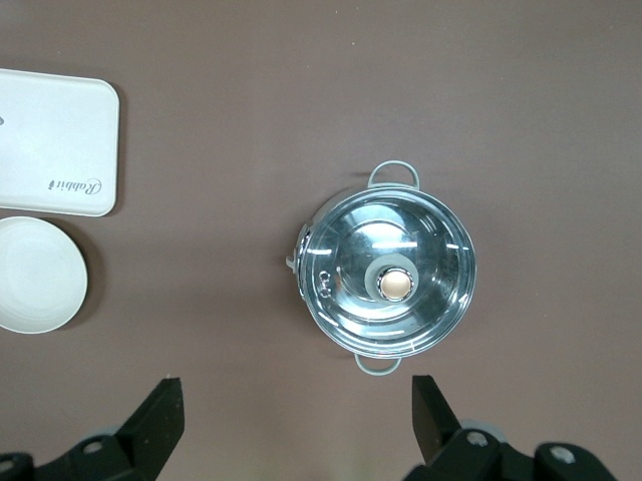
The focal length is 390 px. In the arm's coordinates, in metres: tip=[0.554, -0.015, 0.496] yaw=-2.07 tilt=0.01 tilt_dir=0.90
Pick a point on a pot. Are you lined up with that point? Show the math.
Pot: at (382, 263)
Spot straight below the gripper: (317, 252)
Gap right in the image ≈ 0.086 m
Gap up in the image ≈ -0.007 m
Image right, in the arm's axes = (cos(yaw), sin(yaw)) = (cos(-2.07), sin(-2.07)) = (-0.479, -0.878)
Image up, in the arm's axes = (-sin(yaw), cos(yaw)) = (0.878, -0.479)
Move = gap right × image right + gap up × image up = 0.086 × (-0.479, -0.878) + (-0.007) × (0.878, -0.479) = (-0.047, -0.072) m
New position = tip + move = (0.554, -0.015) + (-0.047, -0.072) = (0.507, -0.087) m
Distance to move = √((-0.047)² + (-0.072)²) = 0.086 m
Lined up (within 0.02 m)? 0.086 ≥ 0.02, so no
